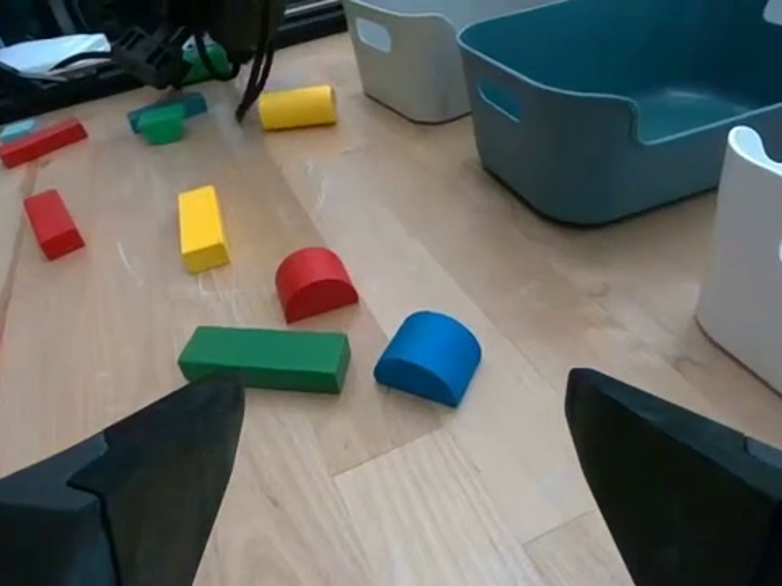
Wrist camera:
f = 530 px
| estimated depth of the green bar seen at x=284, y=360 | 225 mm. |
| object length the green bar seen at x=284, y=360 | 76 mm. |
| width of the red block seen at x=313, y=284 | 36 mm. |
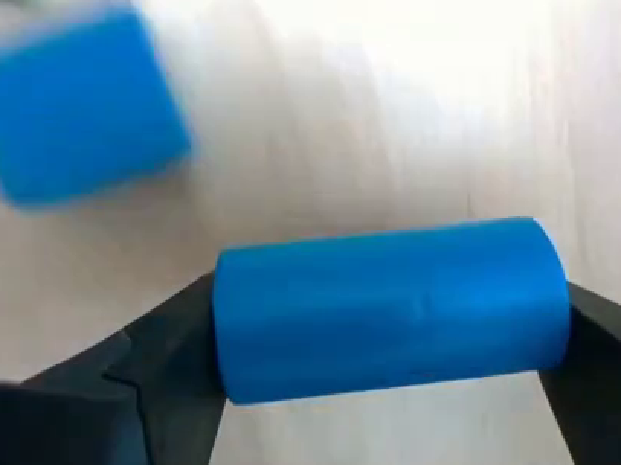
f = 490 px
| estimated depth of the small blue cylinder | 80 mm. |
| object length the small blue cylinder | 58 mm. |
| width of the small blue cylinder | 26 mm. |
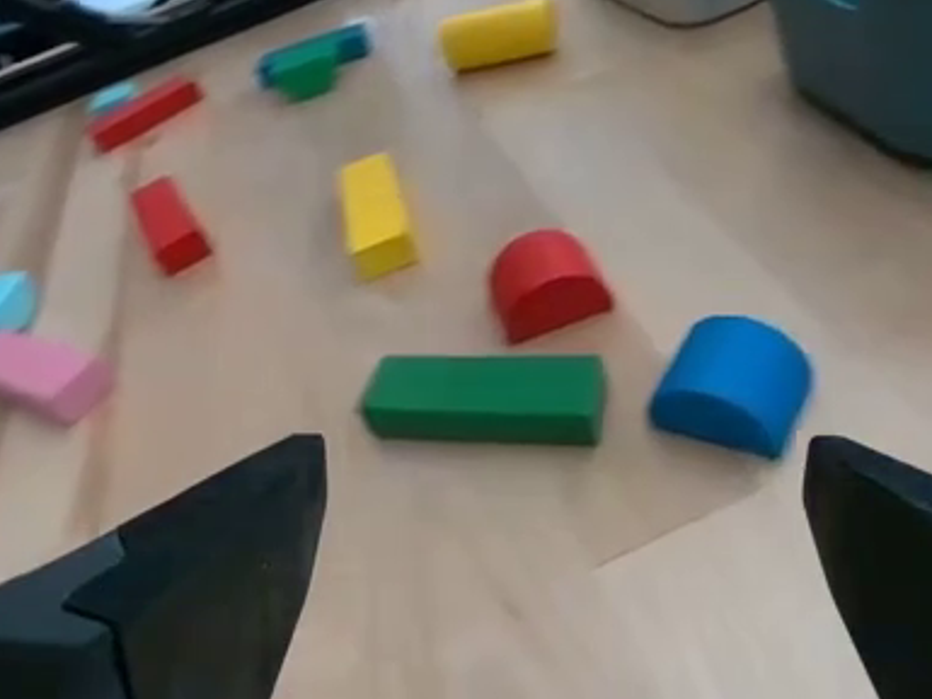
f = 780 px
| estimated depth of the red block seen at x=548, y=286 | 252 mm. |
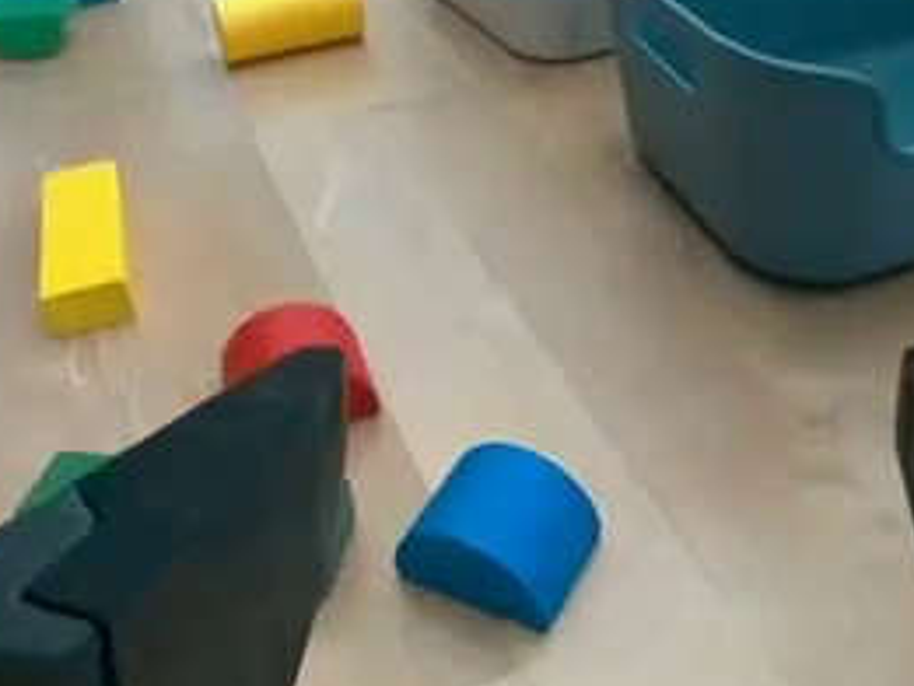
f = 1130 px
| estimated depth of the blue half-round block seen at x=495, y=547 | 233 mm. |
